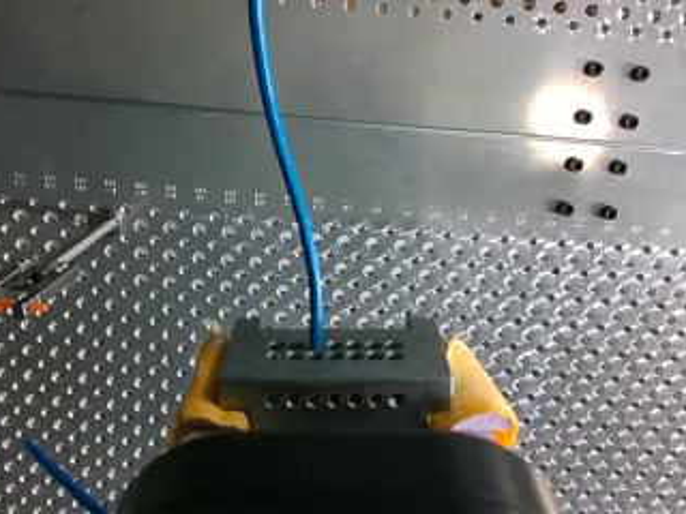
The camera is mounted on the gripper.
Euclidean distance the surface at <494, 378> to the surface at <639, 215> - 153 mm
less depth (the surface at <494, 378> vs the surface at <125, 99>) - the surface at <125, 99>
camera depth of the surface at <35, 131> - 420 mm
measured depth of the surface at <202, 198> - 436 mm
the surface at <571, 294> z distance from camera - 465 mm
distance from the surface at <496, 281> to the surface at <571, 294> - 55 mm
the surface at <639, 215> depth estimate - 450 mm
